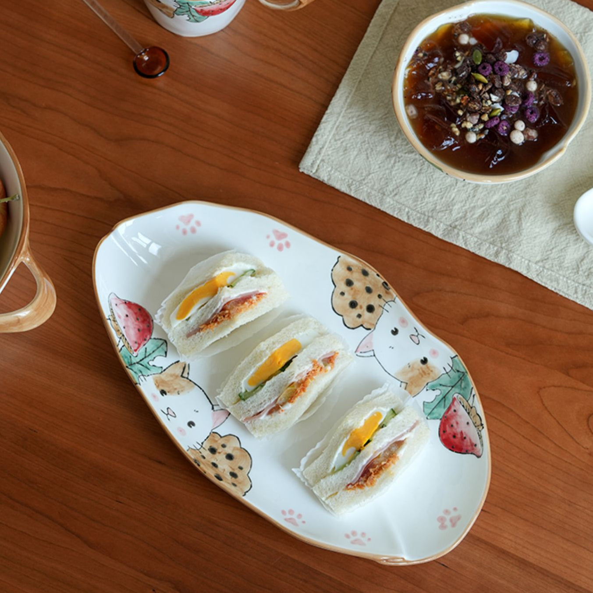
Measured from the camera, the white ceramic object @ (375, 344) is 62.2 cm away.
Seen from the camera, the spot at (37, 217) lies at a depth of 62.8 cm.
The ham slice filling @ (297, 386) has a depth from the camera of 60.7 cm.
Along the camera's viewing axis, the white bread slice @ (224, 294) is 60.5 cm out.
